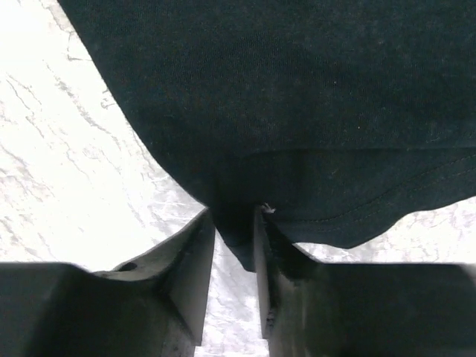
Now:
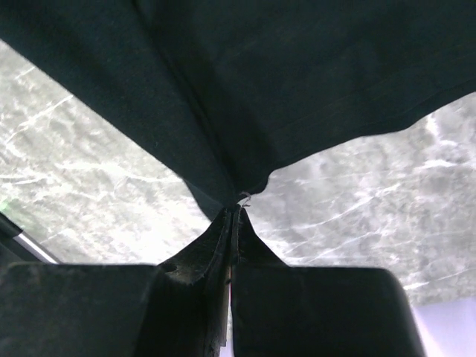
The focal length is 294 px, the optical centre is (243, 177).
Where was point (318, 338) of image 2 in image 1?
on the gripper
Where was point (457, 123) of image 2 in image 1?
hidden
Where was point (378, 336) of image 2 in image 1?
on the gripper
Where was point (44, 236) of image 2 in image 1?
out of view
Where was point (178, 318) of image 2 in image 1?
on the gripper
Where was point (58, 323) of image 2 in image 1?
on the gripper
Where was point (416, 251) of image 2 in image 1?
out of view
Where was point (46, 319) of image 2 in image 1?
on the gripper
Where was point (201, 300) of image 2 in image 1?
on the gripper
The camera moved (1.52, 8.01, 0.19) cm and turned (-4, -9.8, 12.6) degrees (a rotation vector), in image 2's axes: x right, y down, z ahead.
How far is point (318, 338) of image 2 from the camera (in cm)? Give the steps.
Same point in image 1: it moves with the camera, so can't triangulate
Estimated depth: about 2.9 cm
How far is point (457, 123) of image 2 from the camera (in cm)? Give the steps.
Same point in image 1: hidden, so can't triangulate
Estimated depth: about 17.7 cm
